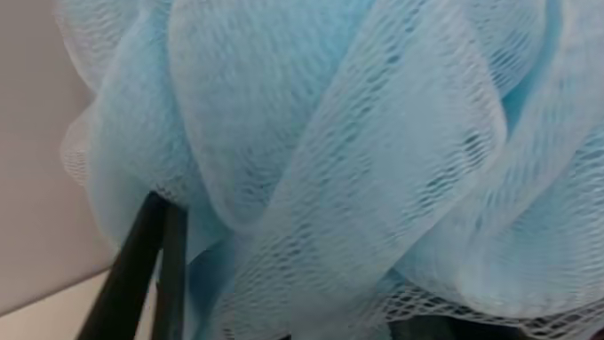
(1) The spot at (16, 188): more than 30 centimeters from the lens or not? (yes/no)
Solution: no
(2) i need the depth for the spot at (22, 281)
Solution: Somewhere near 28.4 centimeters.
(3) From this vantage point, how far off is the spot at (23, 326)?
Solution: About 30.3 centimeters from the camera.
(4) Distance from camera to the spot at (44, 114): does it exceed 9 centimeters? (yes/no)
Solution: yes
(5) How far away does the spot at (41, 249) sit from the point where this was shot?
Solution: 26.2 centimeters, roughly.
